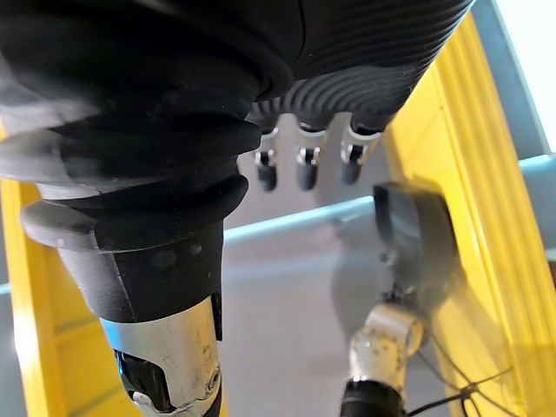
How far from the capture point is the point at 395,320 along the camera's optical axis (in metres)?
0.37

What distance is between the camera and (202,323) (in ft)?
0.25

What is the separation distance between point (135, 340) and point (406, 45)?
103 mm

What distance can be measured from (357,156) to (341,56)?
0.304ft

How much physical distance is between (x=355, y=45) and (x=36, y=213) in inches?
3.18

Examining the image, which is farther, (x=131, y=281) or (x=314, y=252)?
(x=314, y=252)

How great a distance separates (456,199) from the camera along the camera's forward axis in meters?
0.36

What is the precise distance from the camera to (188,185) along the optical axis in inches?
2.39

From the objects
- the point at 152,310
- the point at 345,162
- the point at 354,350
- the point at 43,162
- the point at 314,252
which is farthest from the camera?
the point at 314,252

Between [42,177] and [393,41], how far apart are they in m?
0.08

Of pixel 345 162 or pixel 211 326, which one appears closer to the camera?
pixel 211 326

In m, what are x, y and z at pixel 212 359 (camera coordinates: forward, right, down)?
(0.085, -0.019, 0.045)

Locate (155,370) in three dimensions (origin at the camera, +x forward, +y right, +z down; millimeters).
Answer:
(74, -32, 42)

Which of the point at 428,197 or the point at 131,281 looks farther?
the point at 428,197

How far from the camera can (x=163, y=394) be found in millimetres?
78

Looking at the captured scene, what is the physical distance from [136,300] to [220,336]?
3.6cm

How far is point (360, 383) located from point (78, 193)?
0.38m

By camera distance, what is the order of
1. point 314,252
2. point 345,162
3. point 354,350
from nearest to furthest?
point 345,162 < point 354,350 < point 314,252

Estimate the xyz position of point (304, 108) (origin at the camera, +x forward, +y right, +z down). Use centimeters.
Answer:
(9.2, 1.2, -3.9)

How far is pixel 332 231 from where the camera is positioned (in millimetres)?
778

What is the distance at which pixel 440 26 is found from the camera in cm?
6.1

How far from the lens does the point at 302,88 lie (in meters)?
0.08

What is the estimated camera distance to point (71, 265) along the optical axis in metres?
0.06
